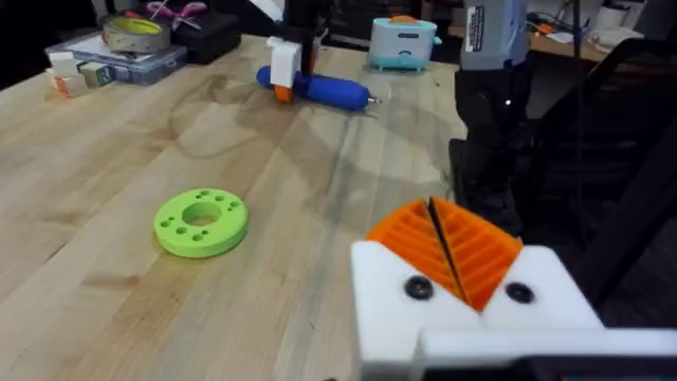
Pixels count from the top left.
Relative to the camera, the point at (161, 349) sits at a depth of 28.9 cm.
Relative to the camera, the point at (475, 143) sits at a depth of 45.7 cm.
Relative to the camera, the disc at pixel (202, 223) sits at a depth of 39.7 cm.
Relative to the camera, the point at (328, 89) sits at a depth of 63.1 cm.
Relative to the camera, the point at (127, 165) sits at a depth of 47.0 cm.
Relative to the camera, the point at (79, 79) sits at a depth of 59.7 cm.
